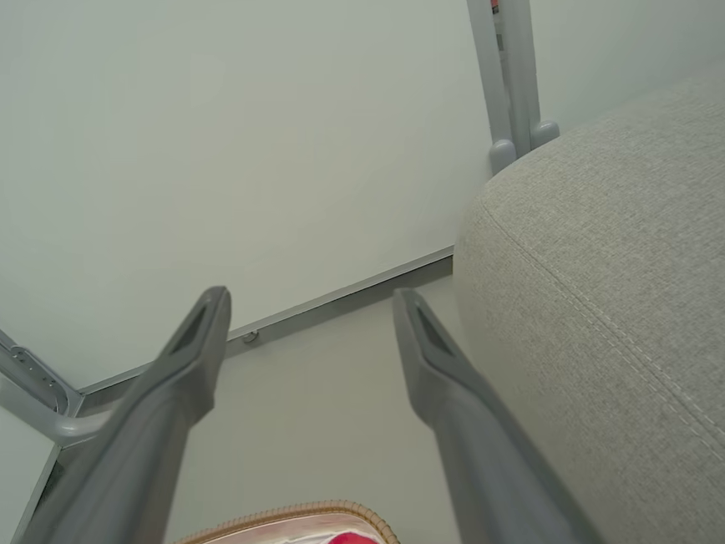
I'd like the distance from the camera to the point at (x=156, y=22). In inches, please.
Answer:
Approximately 19.2in.
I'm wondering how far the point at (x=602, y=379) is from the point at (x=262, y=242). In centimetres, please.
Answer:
Approximately 55.2cm.
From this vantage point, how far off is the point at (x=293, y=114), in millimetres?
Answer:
Approximately 595mm.
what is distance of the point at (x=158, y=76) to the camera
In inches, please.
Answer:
Approximately 20.7in.
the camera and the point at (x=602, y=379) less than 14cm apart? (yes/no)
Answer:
No.
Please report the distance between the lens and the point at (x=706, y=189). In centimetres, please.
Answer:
Approximately 28.2cm.
